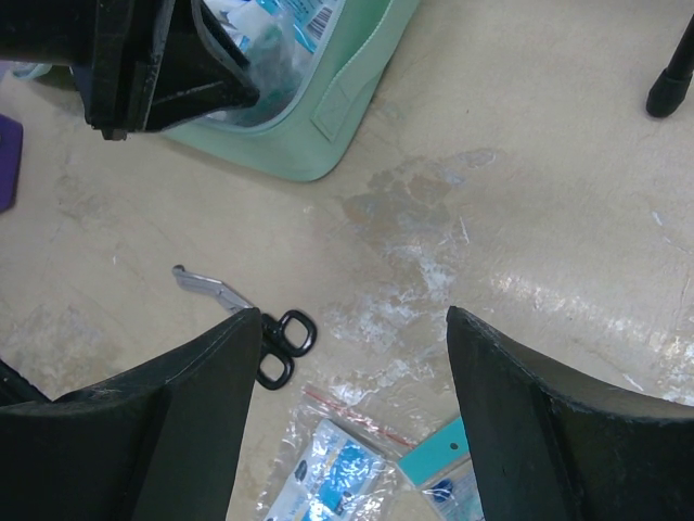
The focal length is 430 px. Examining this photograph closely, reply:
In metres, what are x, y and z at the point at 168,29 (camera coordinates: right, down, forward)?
(-0.078, -0.098, 0.175)

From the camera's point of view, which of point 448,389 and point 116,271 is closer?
point 448,389

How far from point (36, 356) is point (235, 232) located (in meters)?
0.244

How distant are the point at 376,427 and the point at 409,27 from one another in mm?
300

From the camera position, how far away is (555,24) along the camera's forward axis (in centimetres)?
29.4

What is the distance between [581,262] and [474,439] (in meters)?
0.190

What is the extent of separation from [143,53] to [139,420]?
175 millimetres

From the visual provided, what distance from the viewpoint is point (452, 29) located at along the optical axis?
319mm

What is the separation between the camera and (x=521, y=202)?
0.925ft

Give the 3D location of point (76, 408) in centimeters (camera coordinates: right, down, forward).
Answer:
(-4.0, 2.0, 6.0)

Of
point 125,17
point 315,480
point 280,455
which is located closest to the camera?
point 125,17

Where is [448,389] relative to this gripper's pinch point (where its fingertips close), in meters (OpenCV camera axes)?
(0.062, 0.061, 0.128)

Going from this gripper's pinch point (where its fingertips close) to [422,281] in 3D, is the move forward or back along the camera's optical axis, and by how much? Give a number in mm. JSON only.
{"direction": "forward", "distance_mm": 146}

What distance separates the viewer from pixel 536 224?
27.7cm

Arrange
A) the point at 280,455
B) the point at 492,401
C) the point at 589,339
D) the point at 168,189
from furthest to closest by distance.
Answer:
the point at 168,189, the point at 280,455, the point at 589,339, the point at 492,401

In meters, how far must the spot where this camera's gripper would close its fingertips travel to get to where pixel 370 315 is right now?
0.155

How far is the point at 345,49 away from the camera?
269 mm

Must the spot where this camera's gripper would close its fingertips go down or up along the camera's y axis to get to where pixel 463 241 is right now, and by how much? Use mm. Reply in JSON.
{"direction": "up", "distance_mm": 35}

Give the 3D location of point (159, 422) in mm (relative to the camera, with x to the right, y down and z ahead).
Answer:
(-34, 27, 74)

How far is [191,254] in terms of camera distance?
365 millimetres

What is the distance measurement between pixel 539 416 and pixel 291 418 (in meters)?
0.263

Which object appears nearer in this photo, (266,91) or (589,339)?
(589,339)

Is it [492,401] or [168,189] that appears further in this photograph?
[168,189]

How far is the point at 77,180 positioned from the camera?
0.428 meters

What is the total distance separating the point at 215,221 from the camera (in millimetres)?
362

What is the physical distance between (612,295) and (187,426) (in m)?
0.255

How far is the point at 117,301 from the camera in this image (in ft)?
1.260
